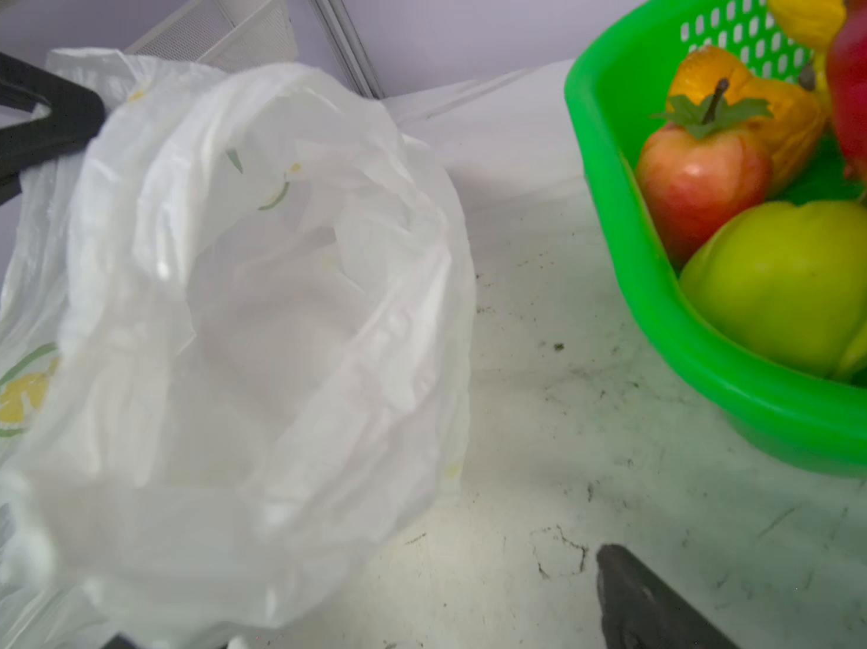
Question: Q: how far are the fingertips from the green basket at pixel (814, 410) in cm?
Answer: 10.0

Question: Before grasping the yellow fruit at pixel (818, 27), what lateral and vertical alignment move is needed in cm? Positive means left and up.
Answer: (-18.9, 12.6)

Question: Quick check: fingertips to the yellow fruit at pixel (818, 27), along the approach axis, how far in cm?
Answer: 15.7

